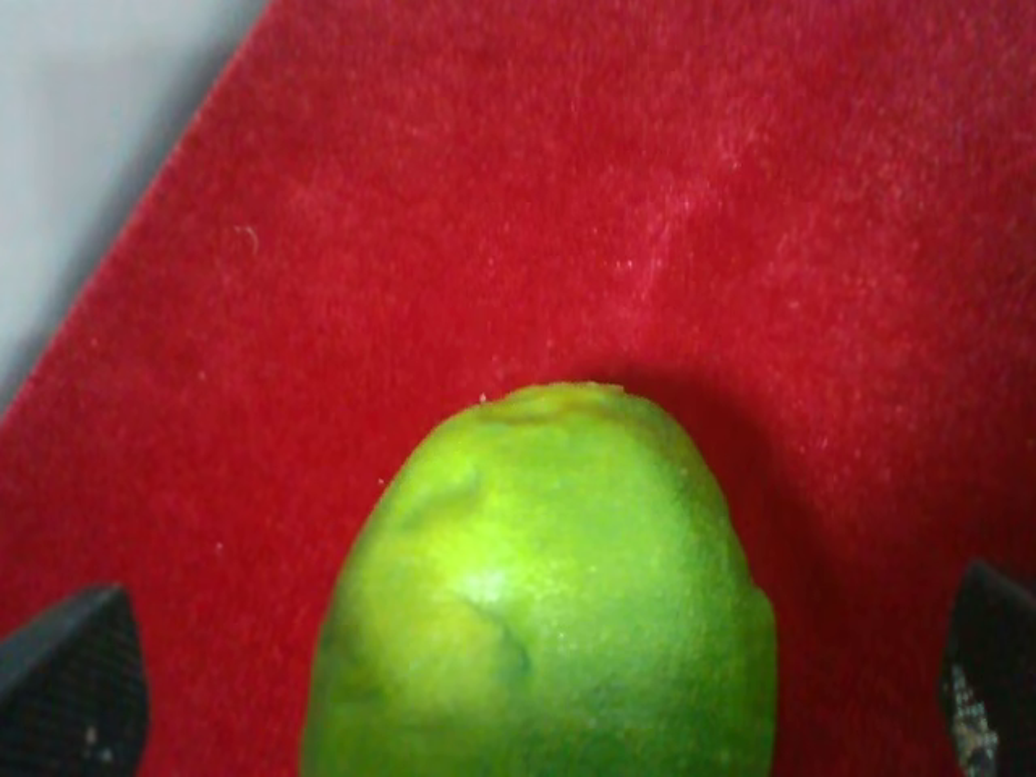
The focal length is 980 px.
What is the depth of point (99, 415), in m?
0.203
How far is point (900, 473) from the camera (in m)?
0.167
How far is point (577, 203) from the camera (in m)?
0.195
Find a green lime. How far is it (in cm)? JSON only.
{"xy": [547, 611], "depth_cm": 11.7}
